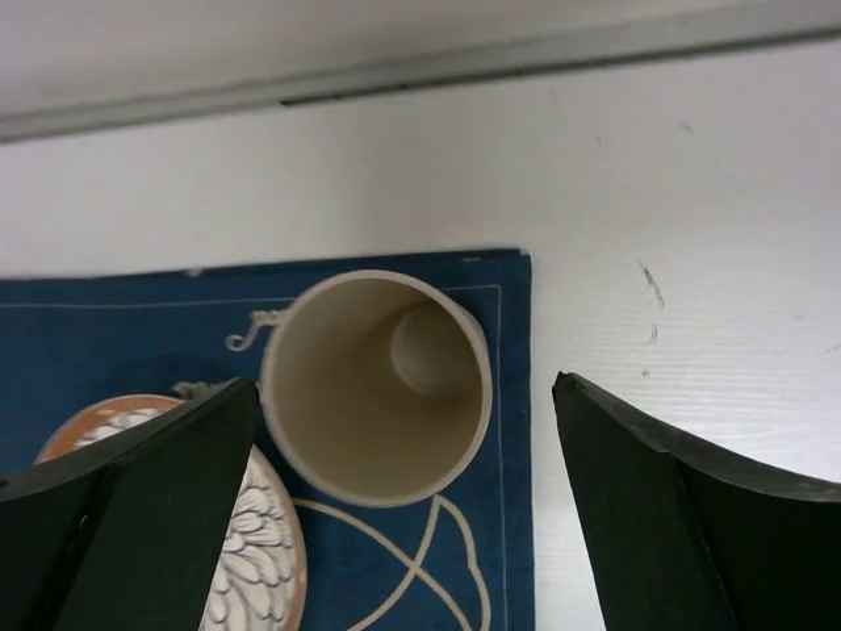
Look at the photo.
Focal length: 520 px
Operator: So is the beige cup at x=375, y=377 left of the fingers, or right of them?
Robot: Left.
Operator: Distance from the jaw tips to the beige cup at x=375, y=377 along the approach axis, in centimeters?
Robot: That'd be 8.1 cm.
